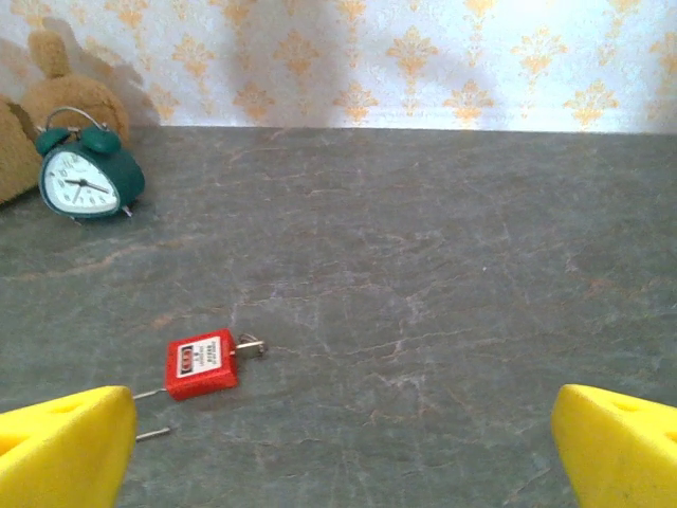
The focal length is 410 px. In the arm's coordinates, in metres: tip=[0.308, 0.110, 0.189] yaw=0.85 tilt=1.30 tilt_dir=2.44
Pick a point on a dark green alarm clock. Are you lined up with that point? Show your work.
Dark green alarm clock: at (92, 179)
Going straight down, the gripper lands: below the image
Offset right in the image ≈ -0.268 m
Offset up in the image ≈ 0.317 m
Image right, in the arm's axes = (cos(yaw), sin(yaw)) = (cos(0.85), sin(0.85)) = (0.660, 0.751)
Image up, in the arm's axes = (-sin(yaw), cos(yaw)) = (-0.751, 0.660)
Move = offset right × image right + offset up × image up = -0.268 × (0.660, 0.751) + 0.317 × (-0.751, 0.660) = (-0.415, 0.008) m
Target = tip + move = (0.308, 0.110) + (-0.415, 0.008) = (-0.107, 0.118) m
Distance to move = √((-0.415)² + 0.008²) = 0.415 m
Lined up (within 0.02 m)? 0.415 ≥ 0.02, so no
